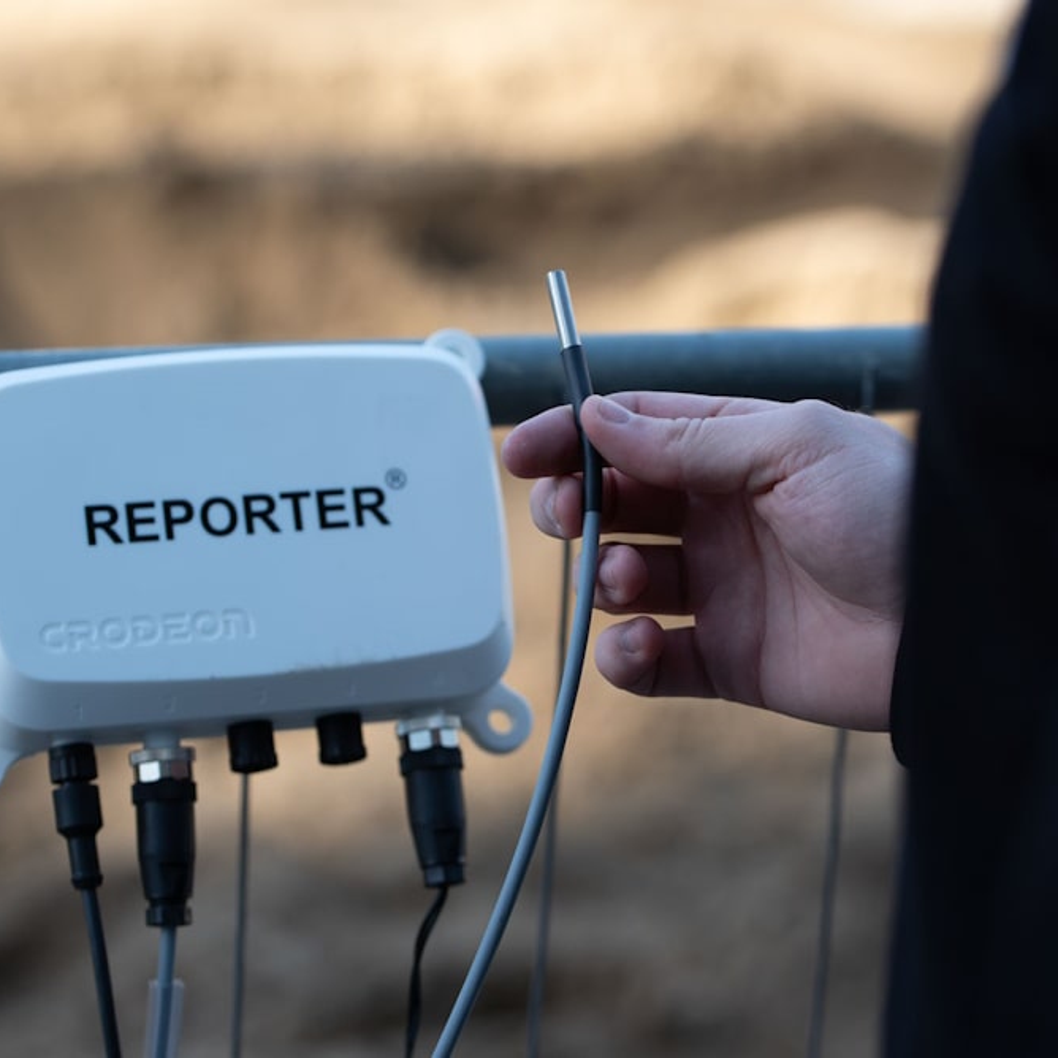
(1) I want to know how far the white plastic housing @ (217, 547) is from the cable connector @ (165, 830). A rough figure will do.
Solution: Approx. 9 cm
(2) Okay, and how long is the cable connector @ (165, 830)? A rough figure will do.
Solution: Approx. 5 cm
